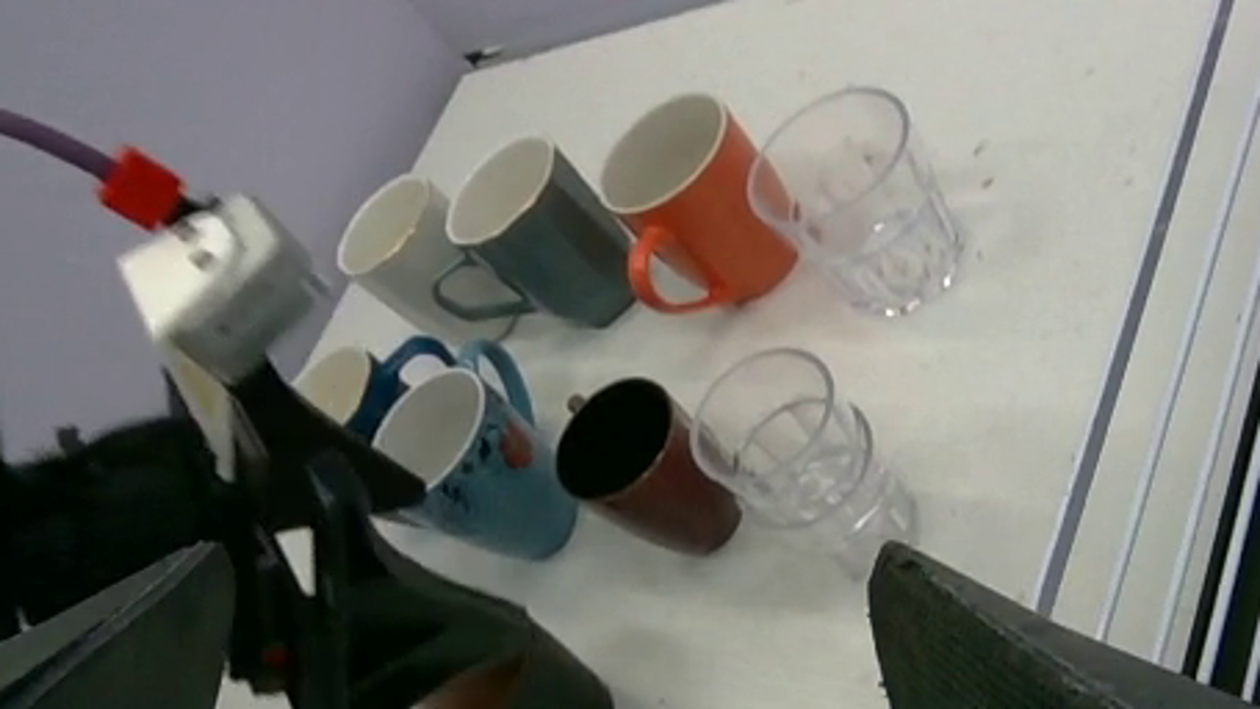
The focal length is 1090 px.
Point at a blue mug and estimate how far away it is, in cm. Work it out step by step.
Location: (472, 441)
Opposite edges: (433, 378), (509, 554)
Apparent size = √((509 - 433)² + (554 - 378)²) = 192 px
Actual size ≈ 10.5 cm
Distance = focal length · actual size / apparent size = 1090 · 10.5 / 192 = 59.6 cm
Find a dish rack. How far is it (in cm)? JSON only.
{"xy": [1236, 544], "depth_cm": 33.7}
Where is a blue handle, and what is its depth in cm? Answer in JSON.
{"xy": [480, 350], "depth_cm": 62.3}
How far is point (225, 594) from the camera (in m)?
0.147
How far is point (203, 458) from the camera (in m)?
0.322
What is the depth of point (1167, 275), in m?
0.470
